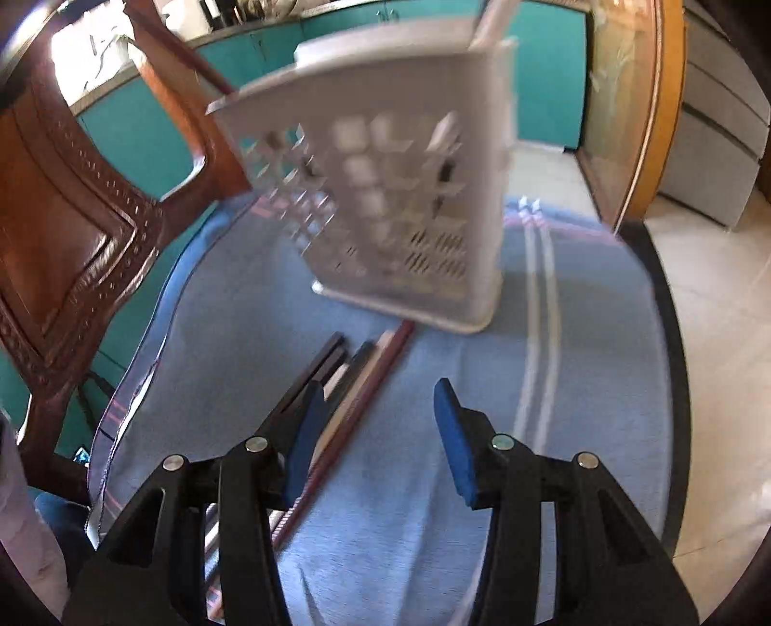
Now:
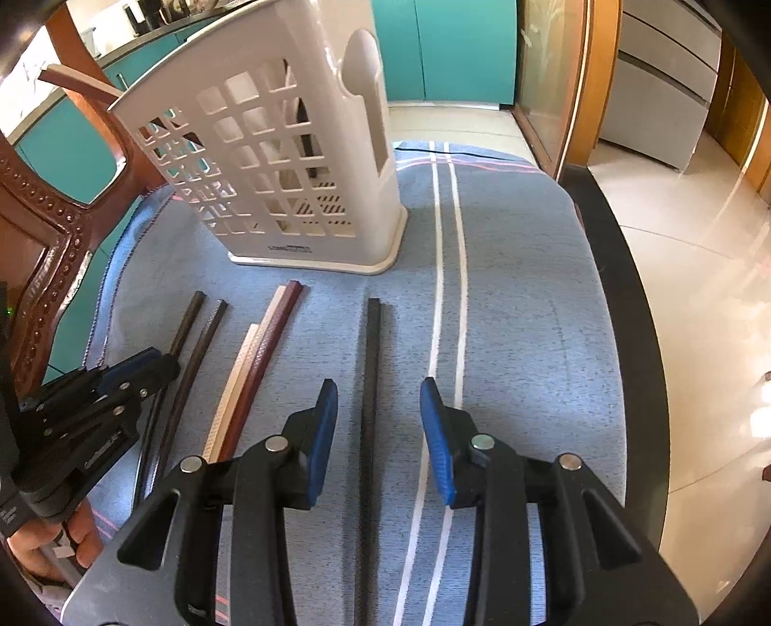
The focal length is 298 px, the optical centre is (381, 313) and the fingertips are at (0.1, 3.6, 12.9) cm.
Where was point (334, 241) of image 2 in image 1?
[439, 297]
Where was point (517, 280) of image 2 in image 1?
[598, 359]
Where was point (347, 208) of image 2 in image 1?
[467, 272]
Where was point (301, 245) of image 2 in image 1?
[401, 294]
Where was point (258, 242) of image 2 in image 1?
[353, 282]
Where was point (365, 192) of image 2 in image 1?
[488, 260]
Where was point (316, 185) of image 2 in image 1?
[443, 244]
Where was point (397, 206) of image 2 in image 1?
[496, 269]
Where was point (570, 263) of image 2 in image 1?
[643, 346]
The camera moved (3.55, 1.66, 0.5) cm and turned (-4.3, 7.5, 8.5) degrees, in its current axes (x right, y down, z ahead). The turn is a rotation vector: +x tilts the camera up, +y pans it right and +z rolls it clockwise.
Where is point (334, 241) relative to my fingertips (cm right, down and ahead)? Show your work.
Match in image 1: (439, 297)
Lens distortion: small
With the camera's turn undone = (439, 297) rotated by (4.3, -7.5, -8.5) degrees = (395, 269)
Shift in x = 395 − 334 = 61 px
Pixels from centre = 395 − 381 = 14 px
Depth = (focal length × move right − pixels from centre × move ahead) / shift = (298 × 3.55 − 14 × 0.5) / 61 = (1057.9 − 7) / 61 = 1050.9 / 61 = 17.2 cm
Right of the camera ≈ -2.8 cm
Down from the camera ≈ -4.3 cm
Offset = (right, down, depth) − fingertips = (-2.8, -4.3, 17.2) − (0.1, 3.6, 12.9) = (-2.9, -7.9, 4.3) cm
Between the fingers? no
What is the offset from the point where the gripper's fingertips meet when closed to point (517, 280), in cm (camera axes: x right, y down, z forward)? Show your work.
Match in image 1: (598, 359)
Lens distortion: too large to triangulate
Depth ≈ 15.2 cm
Right of the camera ≈ 7.6 cm
Down from the camera ≈ -1.8 cm
Offset = (right, down, depth) − fingertips = (7.6, -1.8, 15.2) − (0.1, 3.6, 12.9) = (7.5, -5.4, 2.3) cm
Between the fingers? no
